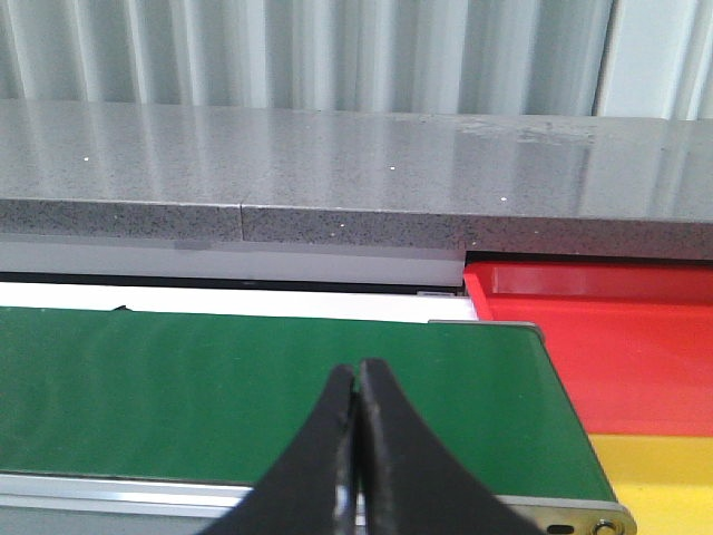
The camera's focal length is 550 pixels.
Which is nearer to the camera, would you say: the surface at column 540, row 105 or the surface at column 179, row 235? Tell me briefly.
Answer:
Looks like the surface at column 179, row 235.
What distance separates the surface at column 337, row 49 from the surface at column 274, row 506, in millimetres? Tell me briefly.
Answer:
Roughly 957 millimetres.
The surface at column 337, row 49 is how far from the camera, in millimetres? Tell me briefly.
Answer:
About 944 millimetres from the camera.
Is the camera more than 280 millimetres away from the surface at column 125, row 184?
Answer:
Yes.
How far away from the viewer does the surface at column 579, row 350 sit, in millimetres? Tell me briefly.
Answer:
475 millimetres, roughly.
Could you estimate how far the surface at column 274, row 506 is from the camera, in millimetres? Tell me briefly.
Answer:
It's about 66 millimetres away.
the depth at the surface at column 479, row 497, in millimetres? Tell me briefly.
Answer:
Its depth is about 67 millimetres.
